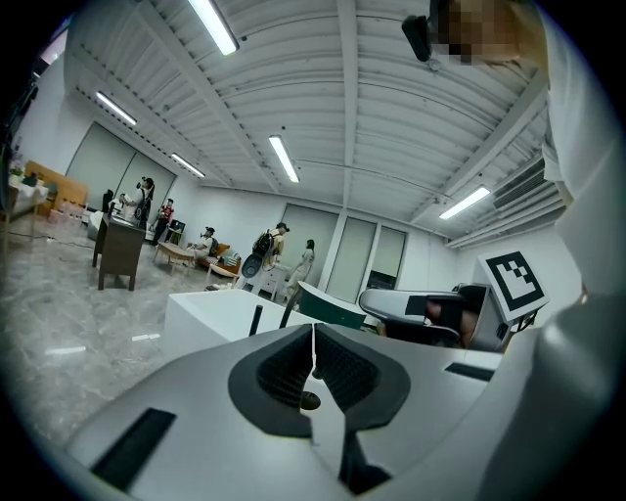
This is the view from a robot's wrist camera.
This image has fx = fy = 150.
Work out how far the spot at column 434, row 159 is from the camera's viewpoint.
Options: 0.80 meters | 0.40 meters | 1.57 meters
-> 1.57 meters
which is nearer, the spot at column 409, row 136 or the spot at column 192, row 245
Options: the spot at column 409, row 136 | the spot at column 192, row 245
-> the spot at column 409, row 136
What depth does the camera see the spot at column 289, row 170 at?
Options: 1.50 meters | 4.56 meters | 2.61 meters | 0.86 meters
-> 2.61 meters
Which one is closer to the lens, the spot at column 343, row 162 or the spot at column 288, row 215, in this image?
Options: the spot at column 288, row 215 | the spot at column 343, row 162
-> the spot at column 343, row 162
